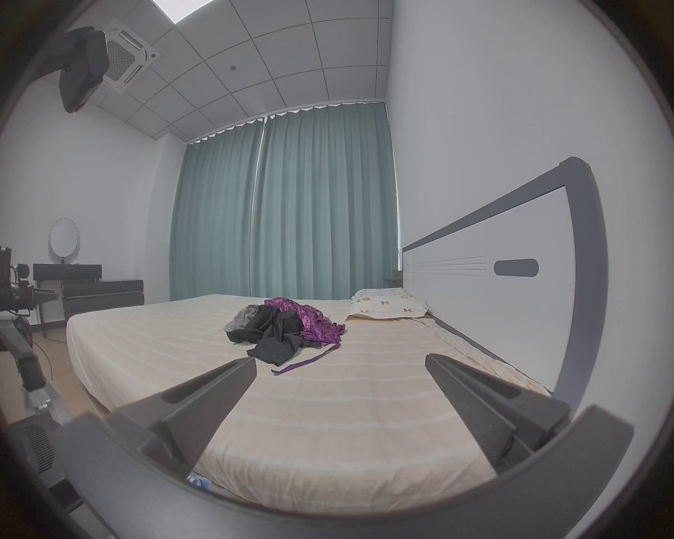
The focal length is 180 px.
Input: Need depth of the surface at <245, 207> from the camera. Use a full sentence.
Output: From where the picture was taken, the surface at <245, 207> is about 6.8 ft away.
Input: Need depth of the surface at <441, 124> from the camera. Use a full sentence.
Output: From where the picture was taken, the surface at <441, 124> is about 2.1 ft away.
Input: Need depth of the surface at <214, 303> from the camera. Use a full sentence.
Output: From where the picture was taken, the surface at <214, 303> is about 4.2 ft away.
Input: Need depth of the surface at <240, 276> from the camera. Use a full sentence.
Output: From where the picture was taken, the surface at <240, 276> is about 6.8 ft away.
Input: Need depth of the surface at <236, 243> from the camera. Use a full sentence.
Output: From where the picture was taken, the surface at <236, 243> is about 6.8 ft away.
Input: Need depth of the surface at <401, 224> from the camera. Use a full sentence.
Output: From where the picture was taken, the surface at <401, 224> is about 5.6 ft away.
